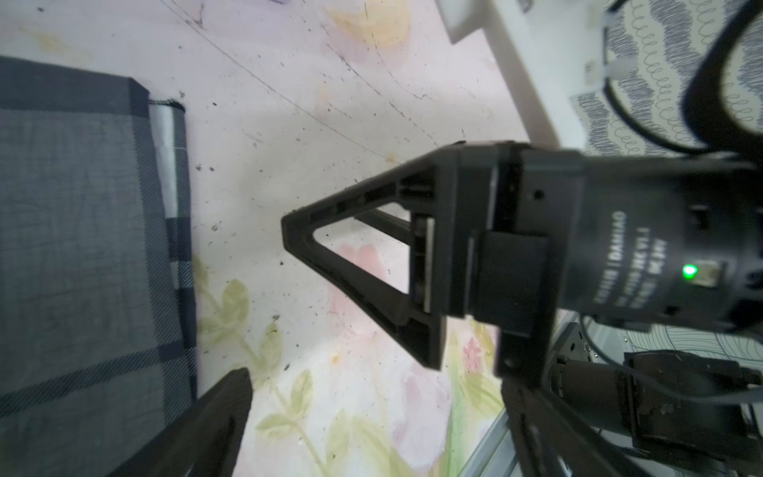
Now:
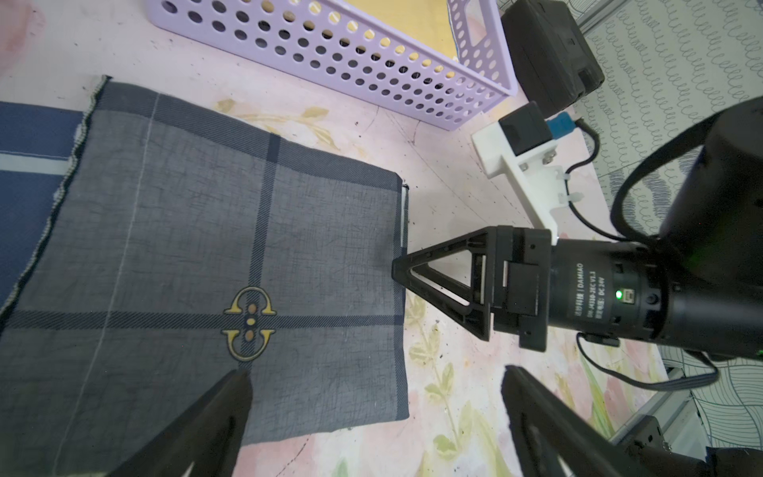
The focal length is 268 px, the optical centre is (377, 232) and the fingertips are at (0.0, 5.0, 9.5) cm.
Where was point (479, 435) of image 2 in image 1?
[362, 445]
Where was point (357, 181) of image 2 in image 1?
[8, 102]
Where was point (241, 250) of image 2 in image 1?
out of view
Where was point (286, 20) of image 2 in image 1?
out of view
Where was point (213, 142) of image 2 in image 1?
out of view
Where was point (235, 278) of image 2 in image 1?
out of view
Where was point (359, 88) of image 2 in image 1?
out of view
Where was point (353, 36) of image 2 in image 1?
out of view
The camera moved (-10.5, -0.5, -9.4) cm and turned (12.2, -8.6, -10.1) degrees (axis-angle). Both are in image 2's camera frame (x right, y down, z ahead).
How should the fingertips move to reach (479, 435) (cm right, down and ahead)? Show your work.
In image 1: (362, 445)
Lens distortion: small
Without the rotation = (362, 445) rotated by (-12.2, 8.6, 10.1) degrees = (352, 552)
Shift in x = 352 - 479 = -127 px
Pixels from centre = 352 - 377 = -25 px
Depth = (focal length * move right - pixels from centre * move ahead) / shift = (268 * (-10.5) - (-25) * (-9.4)) / (-127) = (-2814 - 235) / (-127) = -3049 / (-127) = 24.0 cm
Right of the camera ≈ 9.1 cm
Down from the camera ≈ 17.1 cm
Offset = (right, down, depth) - fingertips = (9.1, 17.1, 24.0) - (0.0, 5.0, 9.5) = (9.1, 12.1, 14.5) cm
Would closing now pinch that exact spot? no
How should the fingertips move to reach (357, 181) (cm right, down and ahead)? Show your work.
In image 1: (8, 102)
Lens distortion: small
Without the rotation = (8, 102) rotated by (-12.2, 8.6, 10.1) degrees = (145, 136)
Shift in x = 145 - 357 = -212 px
Pixels from centre = 145 - 377 = -232 px
Depth = (focal length * move right - pixels from centre * move ahead) / shift = (268 * (-10.5) - (-232) * (-9.4)) / (-212) = (-2814 - 2180.8) / (-212) = -4994.8 / (-212) = 23.6 cm
Right of the camera ≈ -1.8 cm
Down from the camera ≈ -4.3 cm
Offset = (right, down, depth) - fingertips = (-1.8, -4.3, 23.6) - (0.0, 5.0, 9.5) = (-1.8, -9.3, 14.1) cm
Would closing now pinch that exact spot? no
